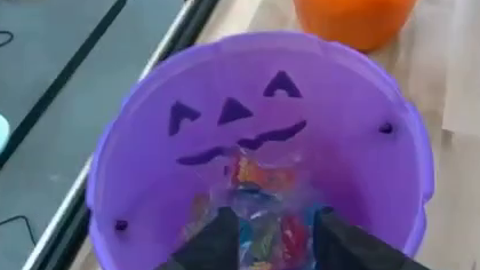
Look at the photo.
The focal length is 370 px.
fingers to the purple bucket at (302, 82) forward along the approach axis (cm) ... 15.9
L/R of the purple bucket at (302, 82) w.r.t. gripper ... right
